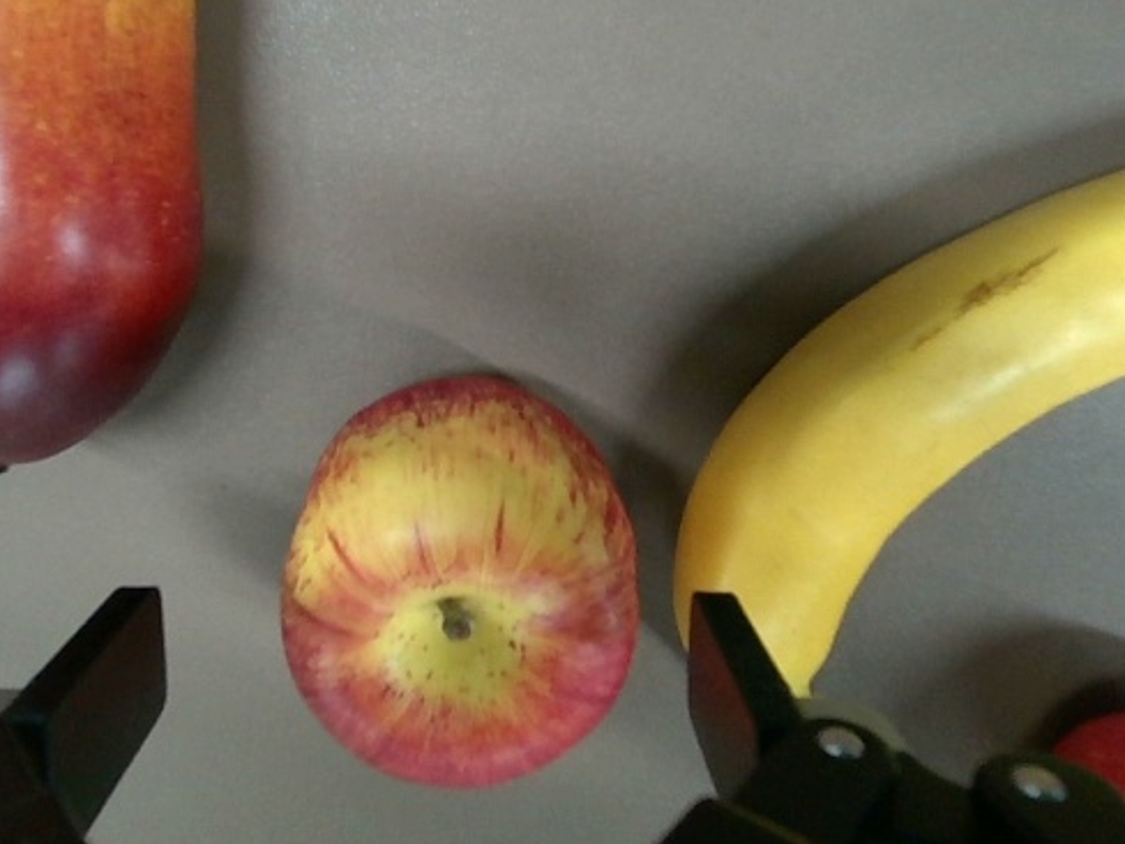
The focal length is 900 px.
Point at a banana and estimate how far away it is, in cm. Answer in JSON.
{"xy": [957, 409], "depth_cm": 17.2}
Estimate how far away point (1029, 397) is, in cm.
17.1
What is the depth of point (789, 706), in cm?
11.6
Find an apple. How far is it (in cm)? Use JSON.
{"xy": [459, 582], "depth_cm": 15.3}
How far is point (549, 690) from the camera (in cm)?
15.8
